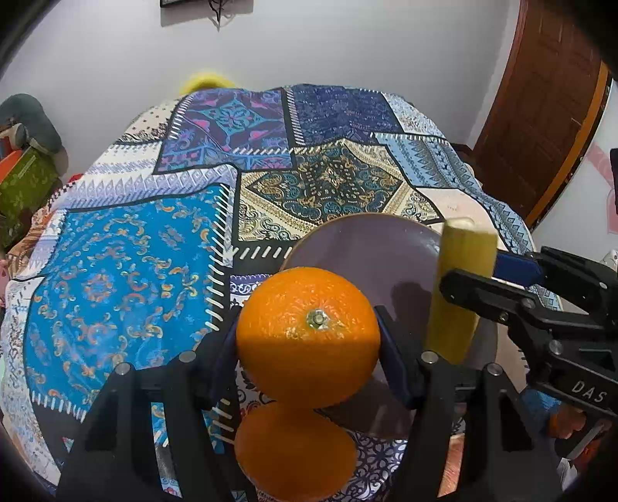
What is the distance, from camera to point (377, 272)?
19.7cm

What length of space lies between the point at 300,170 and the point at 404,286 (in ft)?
0.656

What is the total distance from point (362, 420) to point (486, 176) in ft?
7.185

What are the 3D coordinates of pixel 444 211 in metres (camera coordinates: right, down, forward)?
(0.167, -0.046, 0.260)

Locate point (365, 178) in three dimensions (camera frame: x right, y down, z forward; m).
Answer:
(0.073, -0.093, 0.300)

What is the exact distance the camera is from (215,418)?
0.113m

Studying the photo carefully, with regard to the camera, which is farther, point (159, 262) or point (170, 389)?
point (159, 262)

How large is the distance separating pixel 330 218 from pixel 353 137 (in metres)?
0.184

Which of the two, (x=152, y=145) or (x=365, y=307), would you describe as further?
(x=152, y=145)

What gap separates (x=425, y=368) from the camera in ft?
0.217

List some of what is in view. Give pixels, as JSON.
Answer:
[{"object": "wooden door", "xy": [540, 116]}]

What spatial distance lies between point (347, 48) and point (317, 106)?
909 mm

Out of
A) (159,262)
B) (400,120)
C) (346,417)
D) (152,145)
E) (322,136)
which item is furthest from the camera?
(400,120)

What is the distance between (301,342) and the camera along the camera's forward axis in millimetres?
77

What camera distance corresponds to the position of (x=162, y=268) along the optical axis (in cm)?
18.3

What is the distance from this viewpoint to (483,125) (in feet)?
4.667

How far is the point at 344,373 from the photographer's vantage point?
0.079m

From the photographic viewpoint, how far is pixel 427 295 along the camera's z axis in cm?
18.6
